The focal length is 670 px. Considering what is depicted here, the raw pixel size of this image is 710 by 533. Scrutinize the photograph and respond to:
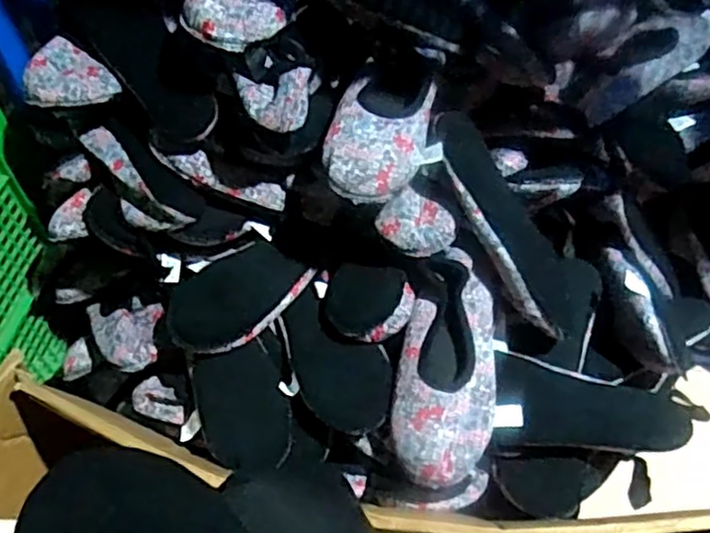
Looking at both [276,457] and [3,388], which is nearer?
[3,388]

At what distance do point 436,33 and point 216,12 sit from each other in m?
0.250

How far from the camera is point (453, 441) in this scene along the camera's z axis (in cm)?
62.4

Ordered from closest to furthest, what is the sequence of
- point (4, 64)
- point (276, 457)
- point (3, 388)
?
point (3, 388) < point (276, 457) < point (4, 64)

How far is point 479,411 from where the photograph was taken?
2.087 feet

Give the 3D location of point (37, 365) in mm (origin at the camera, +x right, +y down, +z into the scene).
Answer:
(-423, 132, 892)

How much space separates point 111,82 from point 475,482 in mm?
563

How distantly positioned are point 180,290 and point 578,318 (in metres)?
0.447

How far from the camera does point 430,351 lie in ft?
2.204

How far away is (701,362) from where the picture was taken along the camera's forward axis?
0.936m

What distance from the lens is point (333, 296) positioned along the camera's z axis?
2.411 ft

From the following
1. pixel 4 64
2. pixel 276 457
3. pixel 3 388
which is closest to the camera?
pixel 3 388

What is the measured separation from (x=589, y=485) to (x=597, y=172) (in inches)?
15.23

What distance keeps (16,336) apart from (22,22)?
0.379m

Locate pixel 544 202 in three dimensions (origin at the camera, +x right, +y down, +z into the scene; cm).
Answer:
(22.1, -7.4, 77.8)

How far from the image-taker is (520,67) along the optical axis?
2.274 feet

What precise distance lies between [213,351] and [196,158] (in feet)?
0.681

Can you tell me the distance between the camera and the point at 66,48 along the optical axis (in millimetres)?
711

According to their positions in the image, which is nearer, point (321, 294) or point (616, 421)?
point (616, 421)

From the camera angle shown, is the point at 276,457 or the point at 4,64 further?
the point at 4,64

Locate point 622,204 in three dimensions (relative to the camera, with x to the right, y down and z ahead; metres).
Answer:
(0.316, -0.073, 0.791)

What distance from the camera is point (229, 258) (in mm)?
757

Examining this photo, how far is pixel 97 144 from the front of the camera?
0.727 metres
